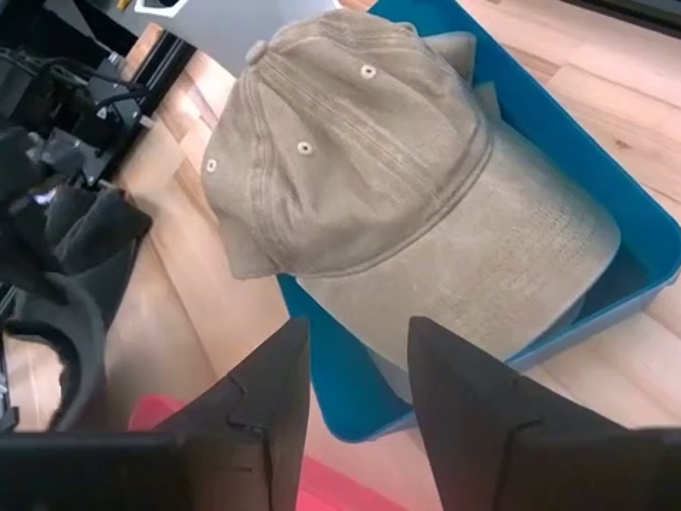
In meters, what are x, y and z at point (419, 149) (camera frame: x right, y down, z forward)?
(0.040, -0.054, 0.236)

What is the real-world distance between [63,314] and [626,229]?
1.300ft

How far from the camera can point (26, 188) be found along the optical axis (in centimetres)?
30.6

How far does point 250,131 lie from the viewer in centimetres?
26.1

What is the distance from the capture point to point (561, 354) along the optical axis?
10.02 inches

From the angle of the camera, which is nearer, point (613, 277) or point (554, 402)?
point (554, 402)

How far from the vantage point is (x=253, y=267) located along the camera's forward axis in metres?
0.278

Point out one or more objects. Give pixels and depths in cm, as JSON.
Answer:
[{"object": "tan hat", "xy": [393, 199], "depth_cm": 23.3}]

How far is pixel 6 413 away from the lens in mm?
583

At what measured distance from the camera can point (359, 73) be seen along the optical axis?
0.248m

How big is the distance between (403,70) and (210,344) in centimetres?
28.6

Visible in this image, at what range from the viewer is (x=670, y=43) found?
27.2 cm

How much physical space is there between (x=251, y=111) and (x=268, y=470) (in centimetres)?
23.8

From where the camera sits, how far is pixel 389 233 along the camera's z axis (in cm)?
23.7

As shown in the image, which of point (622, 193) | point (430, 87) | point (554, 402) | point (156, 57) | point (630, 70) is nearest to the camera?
point (554, 402)

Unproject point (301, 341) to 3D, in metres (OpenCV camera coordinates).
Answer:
(-0.008, 0.017, 0.088)

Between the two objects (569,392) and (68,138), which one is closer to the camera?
(569,392)

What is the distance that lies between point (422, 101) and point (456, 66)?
0.180 feet
